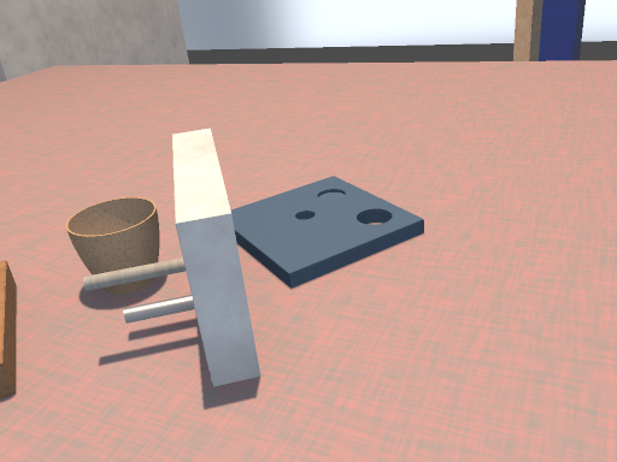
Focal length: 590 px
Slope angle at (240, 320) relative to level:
90°
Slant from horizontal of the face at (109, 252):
83°
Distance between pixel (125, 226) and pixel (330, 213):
15.8cm
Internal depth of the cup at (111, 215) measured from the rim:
4.6cm
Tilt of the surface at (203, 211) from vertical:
90°
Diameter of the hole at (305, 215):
1.6cm
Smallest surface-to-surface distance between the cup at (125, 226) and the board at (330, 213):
6.1cm
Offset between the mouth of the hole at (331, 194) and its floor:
0.3cm
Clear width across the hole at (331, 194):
2.4cm
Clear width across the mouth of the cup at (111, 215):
5.9cm
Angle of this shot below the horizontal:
27°
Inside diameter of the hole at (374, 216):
2.8cm
